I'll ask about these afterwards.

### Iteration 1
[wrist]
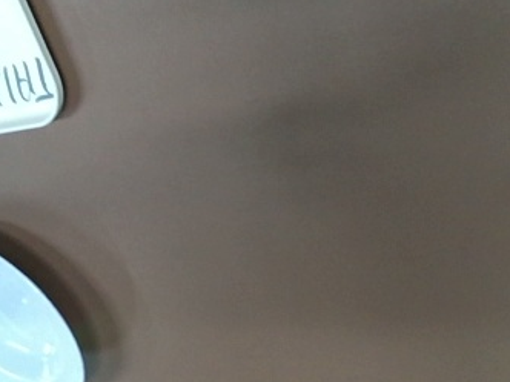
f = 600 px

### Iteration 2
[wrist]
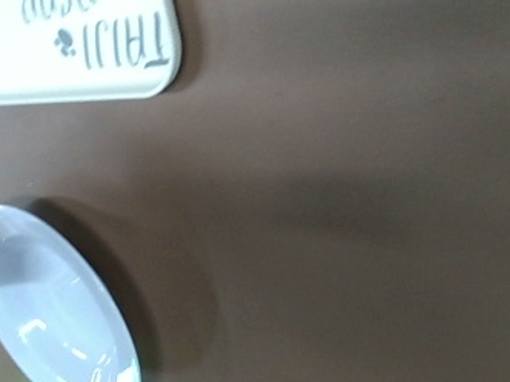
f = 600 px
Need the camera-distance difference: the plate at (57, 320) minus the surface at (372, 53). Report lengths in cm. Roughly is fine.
Around 26 cm.
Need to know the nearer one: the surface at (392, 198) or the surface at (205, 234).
The surface at (392, 198).
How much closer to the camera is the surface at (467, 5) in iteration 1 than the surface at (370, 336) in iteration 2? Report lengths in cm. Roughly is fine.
6 cm.
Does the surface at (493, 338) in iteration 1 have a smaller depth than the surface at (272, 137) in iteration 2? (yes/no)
No.
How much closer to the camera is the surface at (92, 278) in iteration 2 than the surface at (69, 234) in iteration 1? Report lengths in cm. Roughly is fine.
7 cm.
